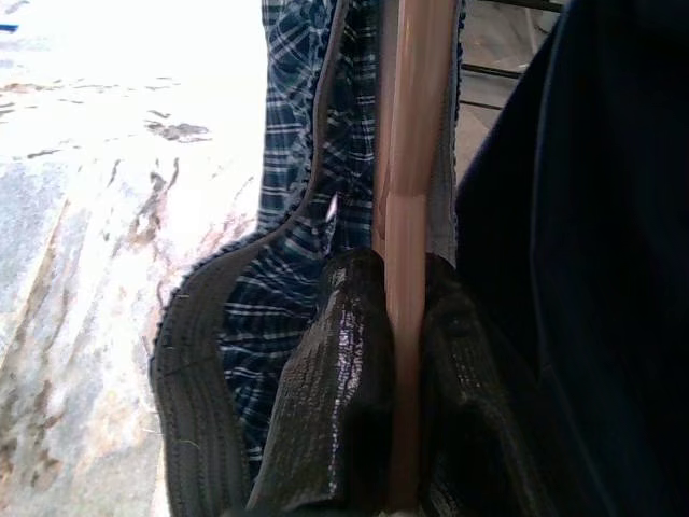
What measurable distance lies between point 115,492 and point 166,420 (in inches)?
28.81

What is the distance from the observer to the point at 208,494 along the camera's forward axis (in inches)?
4.07

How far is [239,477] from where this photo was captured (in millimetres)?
106

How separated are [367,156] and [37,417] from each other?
85.7cm

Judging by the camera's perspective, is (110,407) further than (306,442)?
Yes

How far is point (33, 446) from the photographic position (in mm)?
702

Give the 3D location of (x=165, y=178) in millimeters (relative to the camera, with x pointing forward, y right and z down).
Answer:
(997, -422, -173)

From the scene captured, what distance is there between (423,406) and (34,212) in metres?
1.104

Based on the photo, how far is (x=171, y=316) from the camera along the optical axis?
0.117 metres

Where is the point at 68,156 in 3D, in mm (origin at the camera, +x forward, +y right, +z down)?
(1006, -654, -225)

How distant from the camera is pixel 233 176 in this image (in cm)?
101.5

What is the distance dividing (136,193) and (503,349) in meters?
1.044

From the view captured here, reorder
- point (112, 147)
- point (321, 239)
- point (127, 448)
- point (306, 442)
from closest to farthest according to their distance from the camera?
point (306, 442) → point (321, 239) → point (127, 448) → point (112, 147)

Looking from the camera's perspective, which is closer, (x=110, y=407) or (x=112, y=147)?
(x=110, y=407)

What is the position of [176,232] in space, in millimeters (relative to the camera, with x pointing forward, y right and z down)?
(929, -369, -45)

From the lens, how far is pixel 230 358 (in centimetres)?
12.3

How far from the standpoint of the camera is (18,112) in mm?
1061

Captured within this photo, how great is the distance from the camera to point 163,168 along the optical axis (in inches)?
39.79

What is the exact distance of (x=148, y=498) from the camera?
68.0 cm

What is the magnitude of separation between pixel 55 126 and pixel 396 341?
1.257m

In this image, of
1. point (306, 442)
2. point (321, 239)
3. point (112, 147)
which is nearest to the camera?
point (306, 442)

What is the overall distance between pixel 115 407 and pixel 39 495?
15.3cm

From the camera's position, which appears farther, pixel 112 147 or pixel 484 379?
pixel 112 147
